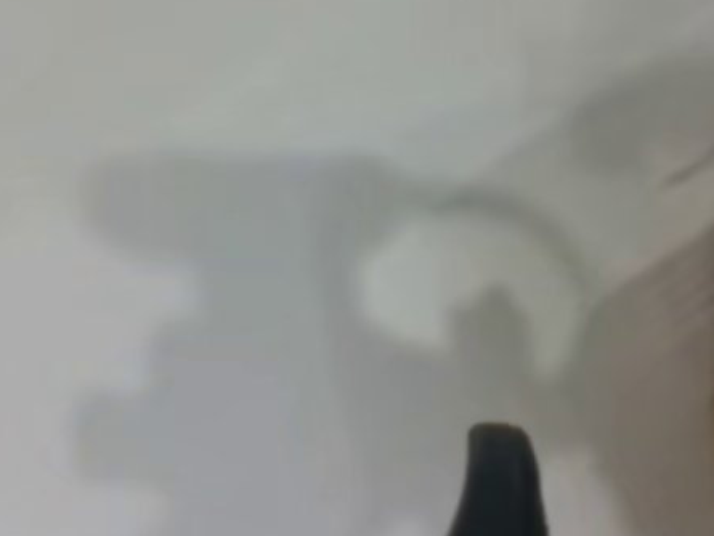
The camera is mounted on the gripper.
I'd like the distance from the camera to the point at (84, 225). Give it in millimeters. 307 millimeters
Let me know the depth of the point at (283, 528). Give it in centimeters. 31.1 centimeters
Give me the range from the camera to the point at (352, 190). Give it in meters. 0.314 meters
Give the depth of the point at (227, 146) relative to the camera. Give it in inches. 12.3 inches
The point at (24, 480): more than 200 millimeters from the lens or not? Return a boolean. True
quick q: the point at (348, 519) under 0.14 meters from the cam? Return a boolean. False
